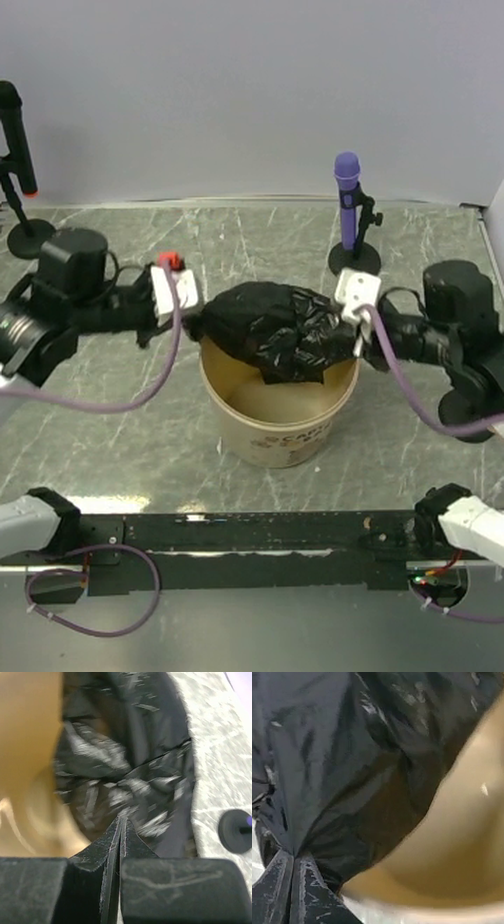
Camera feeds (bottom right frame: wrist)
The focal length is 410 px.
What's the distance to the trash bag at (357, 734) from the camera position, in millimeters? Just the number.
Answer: 176
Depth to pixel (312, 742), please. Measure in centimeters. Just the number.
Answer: 16.6
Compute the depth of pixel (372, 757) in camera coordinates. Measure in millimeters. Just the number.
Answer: 176
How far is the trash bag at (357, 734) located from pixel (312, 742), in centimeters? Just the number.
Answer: 2.1
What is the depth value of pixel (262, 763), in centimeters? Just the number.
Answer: 17.0
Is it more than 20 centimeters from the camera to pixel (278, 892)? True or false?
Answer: false
